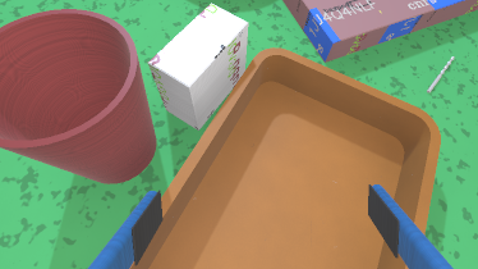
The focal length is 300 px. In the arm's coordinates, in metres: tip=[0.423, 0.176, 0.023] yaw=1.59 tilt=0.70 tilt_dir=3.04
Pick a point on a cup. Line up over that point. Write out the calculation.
Cup: pixel (59, 94)
Spot straight below the gripper: (250, 233)
Error right in the picture ≈ -0.118 m
Error up in the picture ≈ 0.074 m
Picture right, in the arm's axes = (cos(yaw), sin(yaw)) = (cos(1.59), sin(1.59)) = (-0.019, 1.000)
Picture up, in the arm's axes = (-sin(yaw), cos(yaw)) = (-1.000, -0.019)
Move = error right × picture right + error up × picture up = -0.118 × (-0.019, 1.000) + 0.074 × (-1.000, -0.019) = (-0.072, -0.119) m
Goal = tip + move = (0.423, 0.176) + (-0.072, -0.119) = (0.351, 0.057) m
Distance to move = √((-0.072)² + (-0.119)²) = 0.139 m
Lined up before moving (within 0.02 m)? 0.139 ≥ 0.02, so no
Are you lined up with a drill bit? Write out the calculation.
Drill bit: pixel (440, 76)
Spot straight below the gripper: (250, 233)
Error right in the picture ≈ 0.175 m
Error up in the picture ≈ 0.129 m
Picture right, in the arm's axes = (cos(yaw), sin(yaw)) = (cos(1.59), sin(1.59)) = (-0.019, 1.000)
Picture up, in the arm's axes = (-sin(yaw), cos(yaw)) = (-1.000, -0.019)
Move = error right × picture right + error up × picture up = 0.175 × (-0.019, 1.000) + 0.129 × (-1.000, -0.019) = (-0.132, 0.173) m
Goal = tip + move = (0.423, 0.176) + (-0.132, 0.173) = (0.291, 0.349) m
Distance to move = √((-0.132)² + 0.173²) = 0.218 m
Lined up (within 0.02 m)? 0.218 ≥ 0.02, so no
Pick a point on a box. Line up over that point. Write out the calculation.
Box: pixel (201, 65)
Spot straight below the gripper: (250, 233)
Error right in the picture ≈ -0.033 m
Error up in the picture ≈ 0.088 m
Picture right, in the arm's axes = (cos(yaw), sin(yaw)) = (cos(1.59), sin(1.59)) = (-0.019, 1.000)
Picture up, in the arm's axes = (-sin(yaw), cos(yaw)) = (-1.000, -0.019)
Move = error right × picture right + error up × picture up = -0.033 × (-0.019, 1.000) + 0.088 × (-1.000, -0.019) = (-0.087, -0.035) m
Goal = tip + move = (0.423, 0.176) + (-0.087, -0.035) = (0.336, 0.141) m
Distance to move = √((-0.087)² + (-0.035)²) = 0.094 m
Lined up before moving (within 0.02 m)? 0.094 ≥ 0.02, so no
